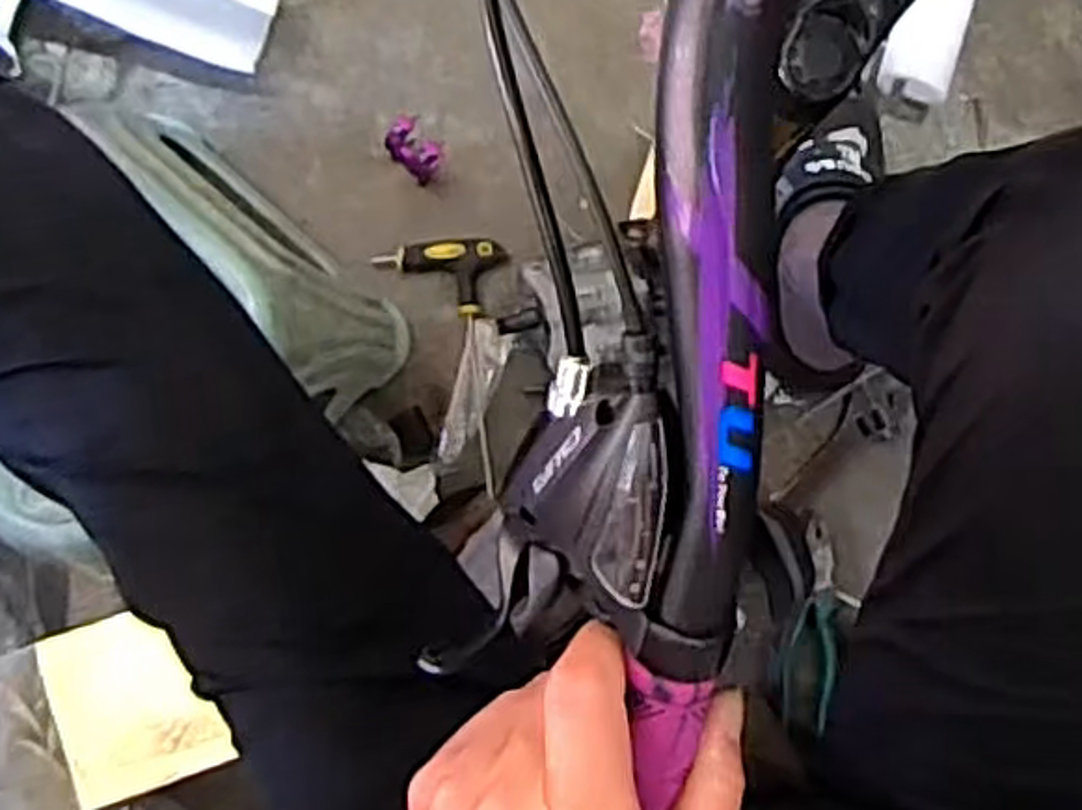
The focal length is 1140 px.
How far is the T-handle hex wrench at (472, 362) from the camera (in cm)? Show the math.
Edges: (408, 244), (490, 493)
True size across the view ≈ 21.0 cm
Size in pixels = sqrt((490 - 408)^2 + (493 - 244)^2) = 262 px
Distance from the camera = focal length * true size / size in pixels = 1140 * 21.0 / 262 = 91.4 cm
